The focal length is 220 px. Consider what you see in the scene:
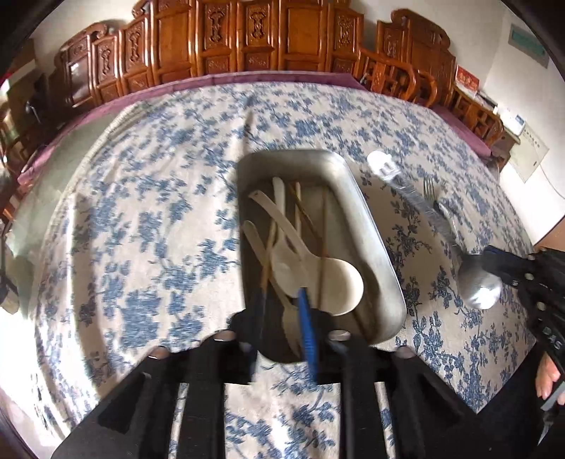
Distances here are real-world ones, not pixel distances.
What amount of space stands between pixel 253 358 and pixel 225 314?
0.401ft

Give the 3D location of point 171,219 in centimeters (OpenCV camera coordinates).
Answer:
(-13.4, -2.6, 23.8)

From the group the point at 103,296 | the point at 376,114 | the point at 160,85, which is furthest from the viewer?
the point at 160,85

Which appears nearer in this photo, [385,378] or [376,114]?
[385,378]

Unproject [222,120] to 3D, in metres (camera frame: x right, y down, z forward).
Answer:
(-0.115, -0.231, 0.364)

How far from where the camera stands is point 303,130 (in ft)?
1.163

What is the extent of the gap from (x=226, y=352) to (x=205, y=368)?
14 mm

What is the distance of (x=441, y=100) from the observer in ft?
3.308

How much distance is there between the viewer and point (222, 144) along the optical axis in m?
0.319

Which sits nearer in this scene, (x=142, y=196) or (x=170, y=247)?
(x=170, y=247)

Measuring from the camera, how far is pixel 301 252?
0.207 m

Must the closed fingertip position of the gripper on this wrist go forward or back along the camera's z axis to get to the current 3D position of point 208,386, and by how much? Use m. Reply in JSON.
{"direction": "back", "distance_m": 0.077}

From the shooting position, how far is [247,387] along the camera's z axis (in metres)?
0.154

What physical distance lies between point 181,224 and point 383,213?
25.4 centimetres

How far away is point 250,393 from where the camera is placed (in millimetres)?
151

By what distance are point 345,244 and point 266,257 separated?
0.091m

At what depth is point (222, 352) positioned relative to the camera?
7.2cm

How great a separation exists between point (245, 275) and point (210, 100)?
449 millimetres

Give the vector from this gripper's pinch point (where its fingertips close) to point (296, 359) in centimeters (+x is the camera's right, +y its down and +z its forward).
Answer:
(1.2, 6.8, 3.7)

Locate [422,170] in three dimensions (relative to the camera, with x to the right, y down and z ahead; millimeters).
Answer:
(265, -132, 332)

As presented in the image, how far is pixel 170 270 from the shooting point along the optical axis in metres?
0.205

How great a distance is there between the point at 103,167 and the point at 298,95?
0.468 m

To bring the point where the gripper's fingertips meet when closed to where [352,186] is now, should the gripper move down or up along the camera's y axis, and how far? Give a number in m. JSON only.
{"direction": "up", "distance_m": 0.091}

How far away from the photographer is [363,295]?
0.656ft

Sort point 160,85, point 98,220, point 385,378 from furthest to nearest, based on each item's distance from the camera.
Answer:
point 160,85
point 98,220
point 385,378

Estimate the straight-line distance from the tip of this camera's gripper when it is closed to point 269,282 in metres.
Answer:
0.063

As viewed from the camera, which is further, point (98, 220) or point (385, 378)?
point (98, 220)
